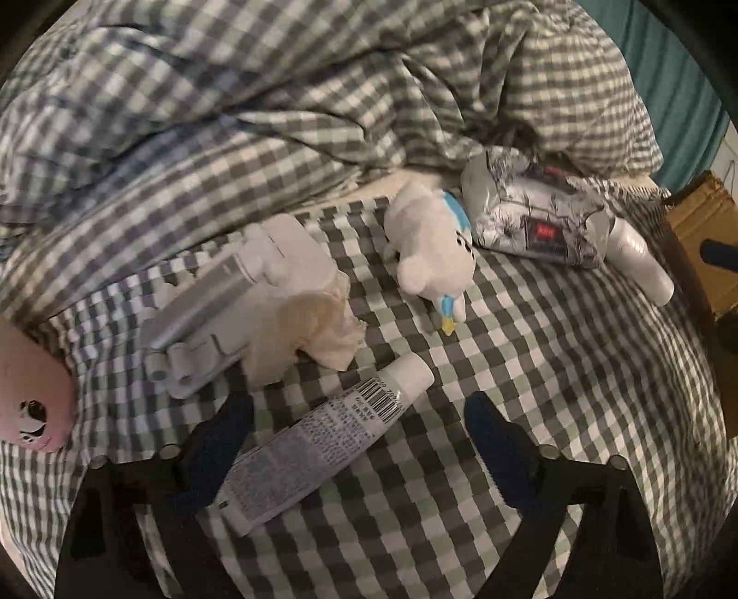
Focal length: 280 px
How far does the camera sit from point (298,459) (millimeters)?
~111mm
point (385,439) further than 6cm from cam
yep
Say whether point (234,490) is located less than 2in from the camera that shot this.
nope
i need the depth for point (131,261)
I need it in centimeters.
~14cm
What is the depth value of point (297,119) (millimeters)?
~147mm
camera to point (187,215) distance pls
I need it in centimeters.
~15cm
